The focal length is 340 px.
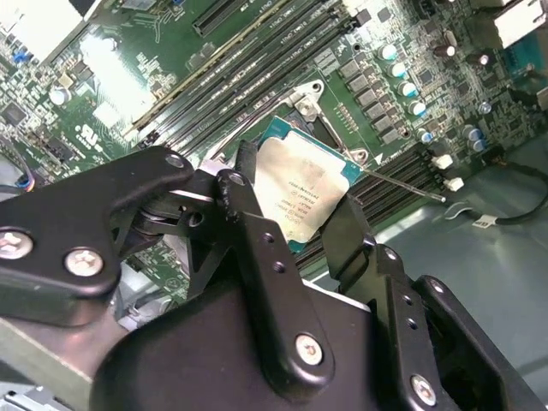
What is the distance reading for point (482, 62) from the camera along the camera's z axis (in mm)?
197

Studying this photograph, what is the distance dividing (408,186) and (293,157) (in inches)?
5.17

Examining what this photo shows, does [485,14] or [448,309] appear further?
[485,14]

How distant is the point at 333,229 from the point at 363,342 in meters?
0.069

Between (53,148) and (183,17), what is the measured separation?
4.76 inches

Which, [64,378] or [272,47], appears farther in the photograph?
[272,47]

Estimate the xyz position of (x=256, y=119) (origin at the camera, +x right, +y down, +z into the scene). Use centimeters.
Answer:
(-1.0, -5.4, 21.8)

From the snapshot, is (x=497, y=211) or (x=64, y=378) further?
(x=497, y=211)

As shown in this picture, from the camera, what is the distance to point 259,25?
0.193m

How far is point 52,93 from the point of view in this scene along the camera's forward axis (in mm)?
205

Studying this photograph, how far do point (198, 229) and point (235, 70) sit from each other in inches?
5.14

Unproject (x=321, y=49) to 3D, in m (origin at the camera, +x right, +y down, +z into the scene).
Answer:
(0.029, -0.091, 0.199)

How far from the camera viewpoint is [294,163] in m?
0.141

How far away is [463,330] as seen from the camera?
9.6 centimetres

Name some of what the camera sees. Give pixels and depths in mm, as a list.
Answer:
- cpu (310,171): 143 mm

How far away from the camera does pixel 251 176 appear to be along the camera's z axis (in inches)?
4.78

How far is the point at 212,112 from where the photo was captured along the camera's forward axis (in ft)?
0.702

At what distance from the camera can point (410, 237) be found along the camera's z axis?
0.805 feet
